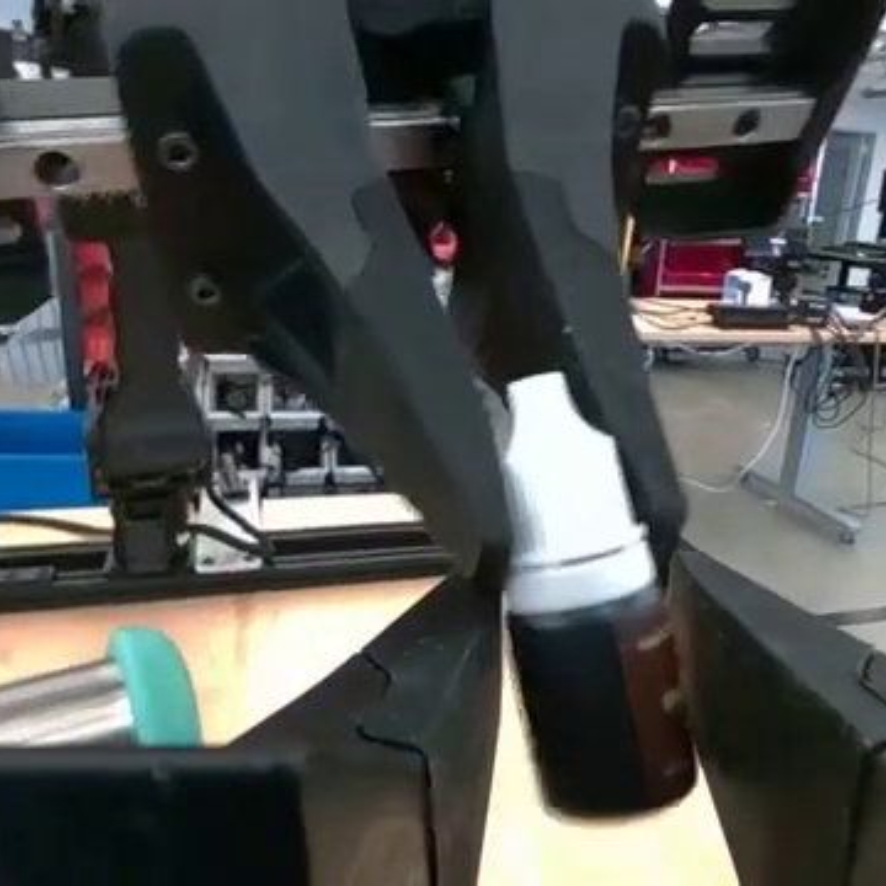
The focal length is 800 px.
Could you tell me how long the black-labelled bottle is in the real world?

0.051 meters

How broad is the white cap located at (x=582, y=552)?

0.013 meters

Looking at the black-labelled bottle, how wide is it?

0.017 meters

Could you estimate how far the black-labelled bottle is from the camera?

0.087 meters

How much distance lies between the black-labelled bottle located at (x=586, y=601) and the white cap located at (x=582, y=552), point to point?

0.005 meters

How long is the white cap located at (x=582, y=552) please?

0.023 meters

